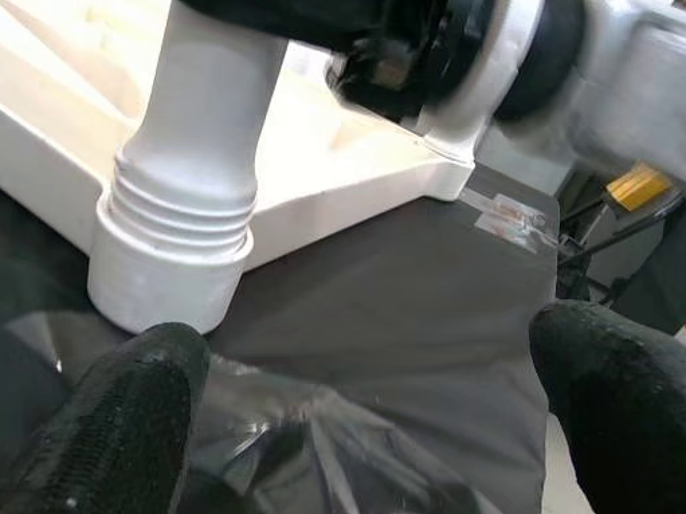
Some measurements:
1. the surface at 333,148 vs the plastic wrap at 344,479, which is further away
Return JSON.
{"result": "surface at 333,148"}
2. Next: the surface at 436,493 or the surface at 330,259, which is closer to the camera? Return JSON.
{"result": "surface at 436,493"}
3. Let me know the depth of the surface at 147,240. Measure in centimeters. Return JSON.
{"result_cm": 18.9}
4. At what distance from the camera does the surface at 124,326 appear (centimeters)? Return JSON.
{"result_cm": 20.5}
5. Distance of the surface at 181,132 from camera < 10cm? Return JSON.
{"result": false}
